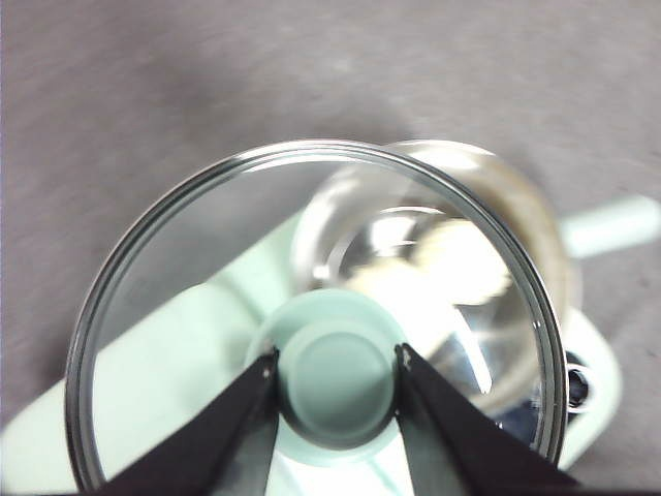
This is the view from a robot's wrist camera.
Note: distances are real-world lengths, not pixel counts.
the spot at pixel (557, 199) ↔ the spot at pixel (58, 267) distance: 42.8 centimeters.
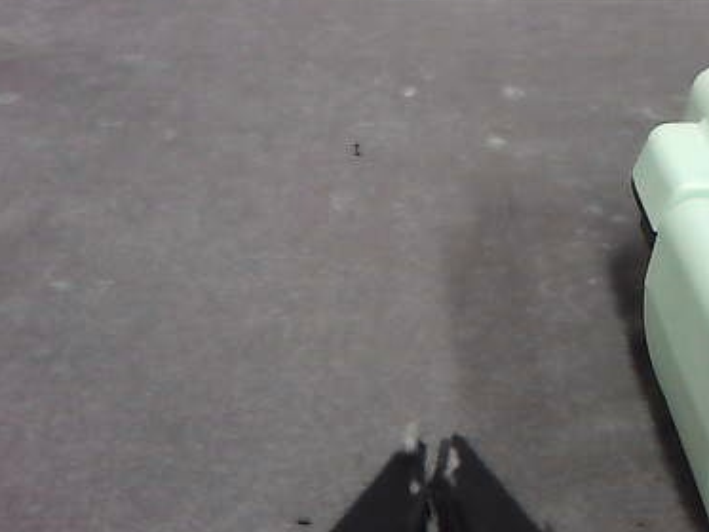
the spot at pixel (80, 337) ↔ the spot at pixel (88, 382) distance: 2.6 centimeters.
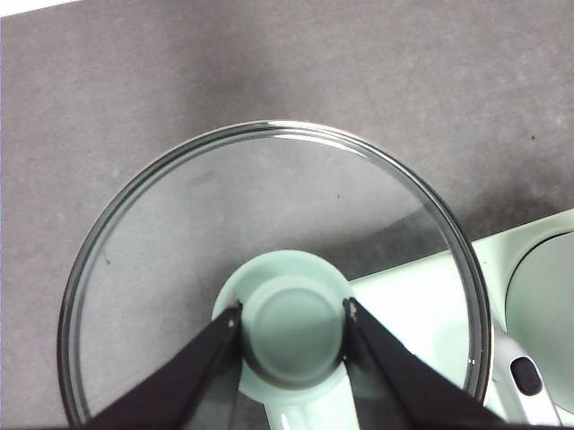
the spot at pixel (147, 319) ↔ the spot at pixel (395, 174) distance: 29.6 centimeters.
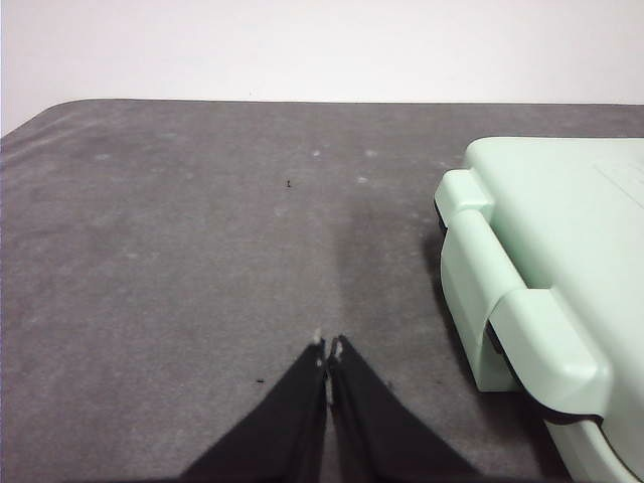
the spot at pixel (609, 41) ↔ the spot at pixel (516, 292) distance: 62.7 centimeters.
